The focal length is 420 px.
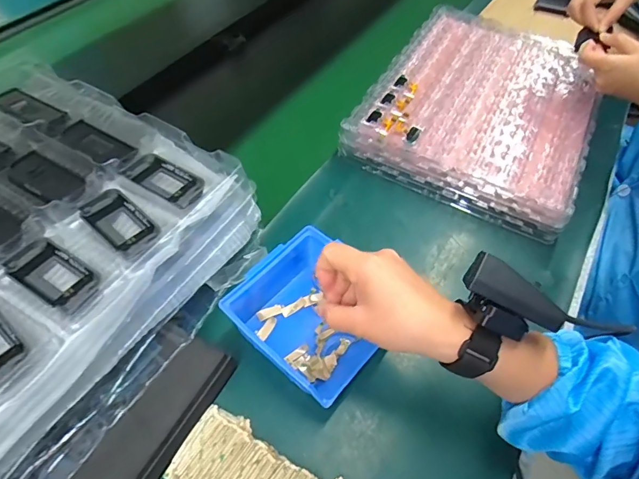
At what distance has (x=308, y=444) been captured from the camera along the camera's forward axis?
1.235 ft

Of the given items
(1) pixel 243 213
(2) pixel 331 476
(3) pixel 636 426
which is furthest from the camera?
(1) pixel 243 213

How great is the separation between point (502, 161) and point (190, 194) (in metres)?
0.375

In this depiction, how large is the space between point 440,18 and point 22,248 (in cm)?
68.0

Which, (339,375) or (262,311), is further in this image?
(262,311)

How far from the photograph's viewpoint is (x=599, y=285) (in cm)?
69.4

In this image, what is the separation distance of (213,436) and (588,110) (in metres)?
0.619

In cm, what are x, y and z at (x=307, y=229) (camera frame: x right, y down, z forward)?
(-1.0, -1.0, 43.1)

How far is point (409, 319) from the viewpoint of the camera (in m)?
0.297

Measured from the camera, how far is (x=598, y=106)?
0.565 m

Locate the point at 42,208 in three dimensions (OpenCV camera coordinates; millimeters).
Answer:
(-228, -25, 374)

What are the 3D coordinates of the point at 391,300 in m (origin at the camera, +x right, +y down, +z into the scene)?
(0.054, 0.045, 0.302)

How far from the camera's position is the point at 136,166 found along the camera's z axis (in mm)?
415

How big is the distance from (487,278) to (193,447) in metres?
0.281

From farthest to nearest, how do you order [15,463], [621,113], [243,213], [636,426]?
1. [621,113]
2. [243,213]
3. [15,463]
4. [636,426]

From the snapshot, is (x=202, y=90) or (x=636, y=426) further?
(x=202, y=90)

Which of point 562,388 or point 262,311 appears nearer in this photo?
point 562,388

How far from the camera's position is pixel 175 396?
0.374 meters

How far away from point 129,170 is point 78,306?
139 mm

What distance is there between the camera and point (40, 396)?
1.021 ft

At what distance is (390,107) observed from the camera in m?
0.573

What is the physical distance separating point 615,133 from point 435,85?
0.288 metres

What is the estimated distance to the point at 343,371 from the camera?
15.42 inches
